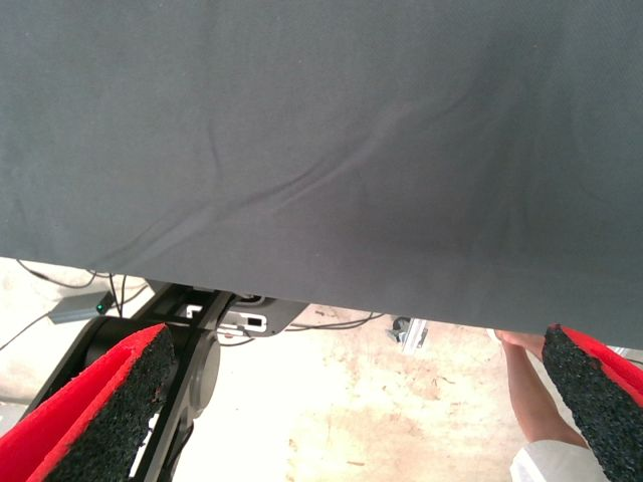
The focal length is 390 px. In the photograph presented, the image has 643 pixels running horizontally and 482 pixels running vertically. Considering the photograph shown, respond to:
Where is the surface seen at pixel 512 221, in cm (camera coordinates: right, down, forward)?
(10.7, -1.5, 21.8)

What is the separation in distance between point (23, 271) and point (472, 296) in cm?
122.5

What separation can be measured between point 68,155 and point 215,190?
0.267 ft

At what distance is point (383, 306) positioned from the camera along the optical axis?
258mm

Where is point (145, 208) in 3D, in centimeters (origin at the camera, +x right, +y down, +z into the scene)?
(-10.5, -2.3, 22.5)

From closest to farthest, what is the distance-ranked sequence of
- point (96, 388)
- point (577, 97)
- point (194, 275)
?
point (96, 388) < point (577, 97) < point (194, 275)

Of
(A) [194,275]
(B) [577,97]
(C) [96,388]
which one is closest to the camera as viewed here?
(C) [96,388]

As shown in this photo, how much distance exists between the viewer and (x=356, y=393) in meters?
1.17

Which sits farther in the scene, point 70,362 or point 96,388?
point 70,362

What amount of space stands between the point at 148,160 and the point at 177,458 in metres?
0.27

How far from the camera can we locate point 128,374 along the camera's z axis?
0.246 feet

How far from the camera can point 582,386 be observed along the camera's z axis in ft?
0.27

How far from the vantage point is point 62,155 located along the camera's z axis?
21.0 centimetres

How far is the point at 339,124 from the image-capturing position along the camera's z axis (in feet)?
0.64

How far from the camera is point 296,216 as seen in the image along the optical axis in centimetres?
22.5

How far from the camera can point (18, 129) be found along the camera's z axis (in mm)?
201

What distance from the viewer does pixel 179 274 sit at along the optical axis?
0.825ft

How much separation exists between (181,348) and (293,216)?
130 millimetres

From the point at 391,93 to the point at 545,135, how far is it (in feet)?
0.26

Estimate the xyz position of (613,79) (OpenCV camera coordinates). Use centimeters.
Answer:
(13.3, -7.8, 17.6)

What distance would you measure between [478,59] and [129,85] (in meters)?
0.17

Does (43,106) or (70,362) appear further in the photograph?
(70,362)
